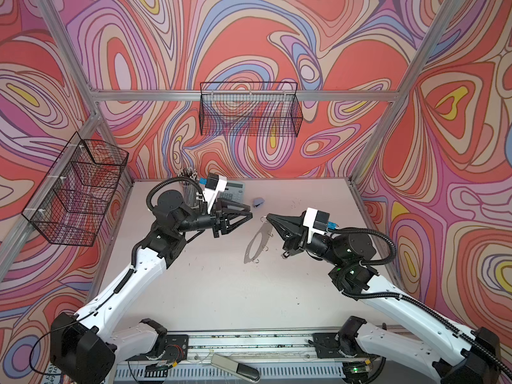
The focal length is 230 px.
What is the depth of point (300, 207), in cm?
113.9
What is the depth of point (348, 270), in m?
0.523
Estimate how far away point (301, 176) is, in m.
1.289
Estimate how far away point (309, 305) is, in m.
0.842
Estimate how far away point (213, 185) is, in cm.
54.5
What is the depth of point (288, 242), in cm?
57.6
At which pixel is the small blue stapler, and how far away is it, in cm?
(260, 200), 113.7 cm
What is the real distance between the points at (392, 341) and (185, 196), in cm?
87.0
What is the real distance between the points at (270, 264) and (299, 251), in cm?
43.5
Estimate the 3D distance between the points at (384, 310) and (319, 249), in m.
0.177
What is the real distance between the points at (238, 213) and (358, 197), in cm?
93.9
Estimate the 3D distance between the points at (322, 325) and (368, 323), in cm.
18.9
